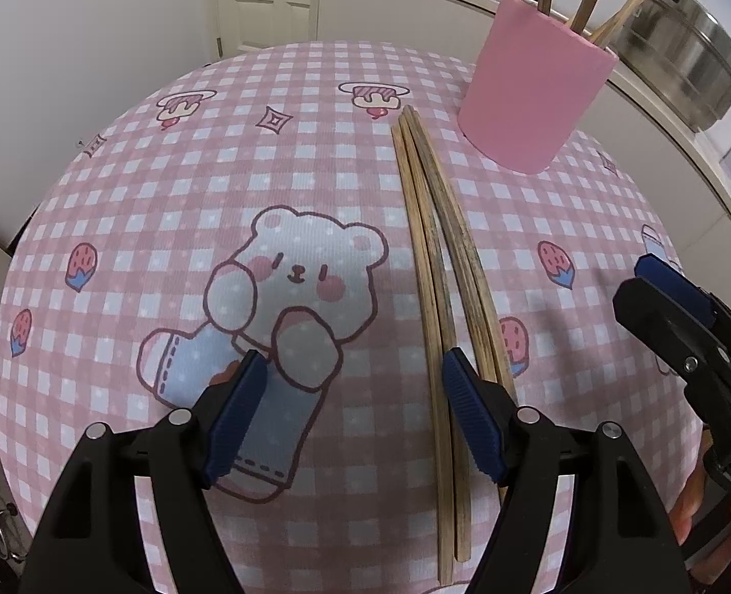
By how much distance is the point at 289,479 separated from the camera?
105 millimetres

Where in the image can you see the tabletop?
(147, 173)

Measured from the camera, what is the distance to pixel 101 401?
0.331 feet

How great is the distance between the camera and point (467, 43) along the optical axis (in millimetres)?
311

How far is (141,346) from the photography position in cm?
11.5

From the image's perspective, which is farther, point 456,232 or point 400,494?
point 456,232

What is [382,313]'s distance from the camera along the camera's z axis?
0.448 feet

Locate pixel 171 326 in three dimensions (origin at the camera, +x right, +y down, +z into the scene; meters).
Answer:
(-0.086, 0.015, 0.121)

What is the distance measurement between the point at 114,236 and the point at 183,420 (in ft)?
0.42

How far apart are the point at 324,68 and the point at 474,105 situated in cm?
13.0

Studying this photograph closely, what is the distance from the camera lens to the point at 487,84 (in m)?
0.15

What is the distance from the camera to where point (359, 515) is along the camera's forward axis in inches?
4.04

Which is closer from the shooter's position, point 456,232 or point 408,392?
point 408,392

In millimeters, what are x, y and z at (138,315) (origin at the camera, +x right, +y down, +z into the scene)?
(-106, 11, 120)

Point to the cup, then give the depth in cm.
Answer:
(530, 97), 13.6 cm

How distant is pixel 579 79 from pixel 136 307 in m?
0.26

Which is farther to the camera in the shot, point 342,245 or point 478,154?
point 478,154

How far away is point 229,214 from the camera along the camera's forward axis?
14.6 cm

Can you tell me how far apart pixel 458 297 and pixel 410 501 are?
9.3 cm
